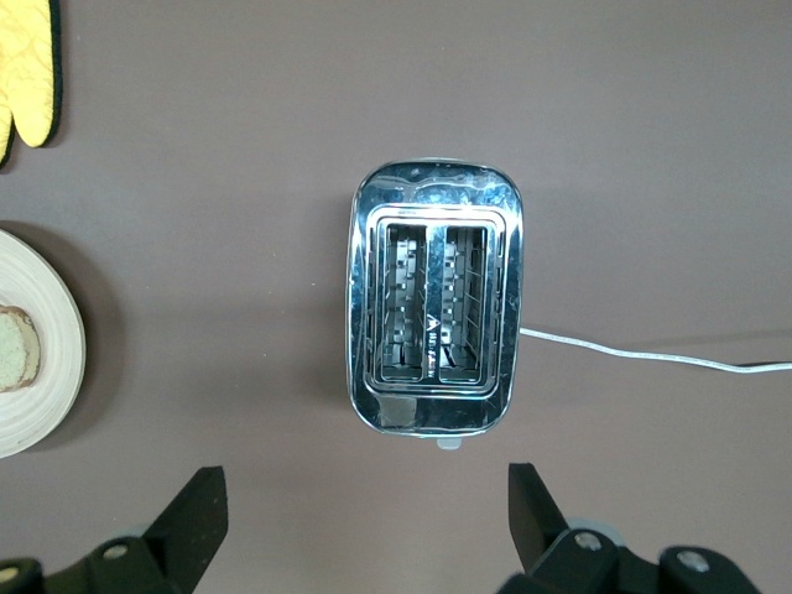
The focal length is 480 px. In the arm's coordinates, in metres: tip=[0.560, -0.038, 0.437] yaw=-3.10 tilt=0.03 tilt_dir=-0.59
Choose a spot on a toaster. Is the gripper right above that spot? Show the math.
Toaster: at (433, 311)
Going straight down, the gripper lands at: (393, 323)
Error right in the image ≈ 0.038 m
Error up in the image ≈ 0.023 m
Image right, in the arm's axes = (cos(yaw), sin(yaw)) = (cos(-3.10), sin(-3.10)) = (-0.999, -0.042)
Image up, in the arm's axes = (-sin(yaw), cos(yaw)) = (0.042, -0.999)
Move = error right × image right + error up × image up = 0.038 × (-0.999, -0.042) + 0.023 × (0.042, -0.999) = (-0.037, -0.025) m
Target = tip + move = (0.560, -0.038) + (-0.037, -0.025) = (0.523, -0.063) m
Distance to move = √((-0.037)² + (-0.025)²) = 0.045 m
Lined up (within 0.02 m)? 0.045 ≥ 0.02, so no
